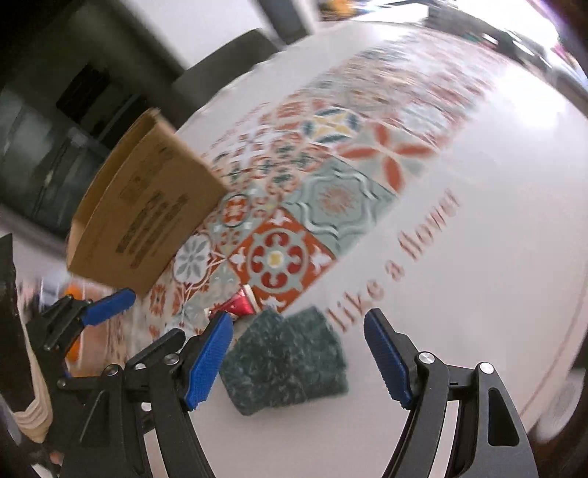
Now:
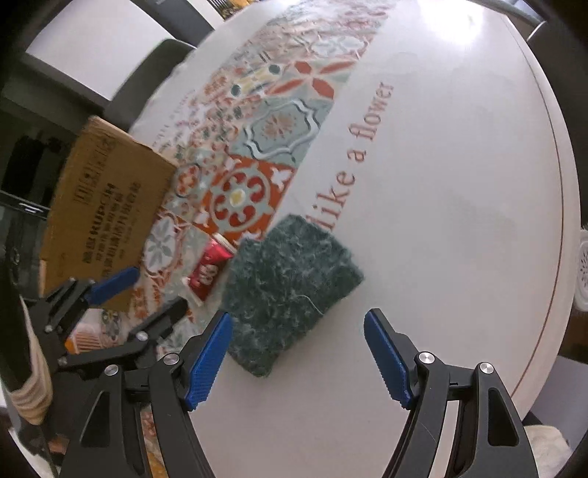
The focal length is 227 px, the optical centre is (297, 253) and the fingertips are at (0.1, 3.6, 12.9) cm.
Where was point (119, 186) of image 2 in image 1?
[167, 195]
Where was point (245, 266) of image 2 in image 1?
[262, 334]
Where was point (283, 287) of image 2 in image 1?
[286, 369]
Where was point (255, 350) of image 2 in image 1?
[248, 398]
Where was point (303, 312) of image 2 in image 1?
[294, 393]
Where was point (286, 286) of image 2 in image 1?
[289, 370]
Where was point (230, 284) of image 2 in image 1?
[245, 341]
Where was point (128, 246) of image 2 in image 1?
[162, 248]
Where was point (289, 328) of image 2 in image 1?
[279, 396]
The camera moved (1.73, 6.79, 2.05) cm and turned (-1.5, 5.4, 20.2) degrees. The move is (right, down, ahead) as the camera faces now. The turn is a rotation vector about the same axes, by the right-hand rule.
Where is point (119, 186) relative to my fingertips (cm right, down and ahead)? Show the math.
Match in image 1: (167, 195)
Lens distortion: too large to triangulate
Estimated depth ≈ 20.4 cm
Right of the camera ≈ -21.6 cm
Down from the camera ≈ -8.1 cm
Offset = (right, down, depth) − fingertips = (-21.6, -8.1, 20.4) − (0.1, 3.6, 12.9) = (-21.7, -11.7, 7.5) cm
Between the fingers? no
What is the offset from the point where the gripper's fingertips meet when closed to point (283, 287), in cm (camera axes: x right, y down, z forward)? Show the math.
Match in image 1: (286, 369)
Lens distortion: too large to triangulate
Estimated depth ≈ 15.2 cm
Right of the camera = (x − centre x) × depth ÷ focal length = (283 − 297) × 15.2 ÷ 227 = -0.9 cm
Down from the camera = (y − centre y) × depth ÷ focal length = (287 − 253) × 15.2 ÷ 227 = 2.3 cm
Offset = (right, down, depth) − fingertips = (-0.9, 2.3, 15.2) − (0.1, 3.6, 12.9) = (-1.0, -1.3, 2.3) cm
Between the fingers? no
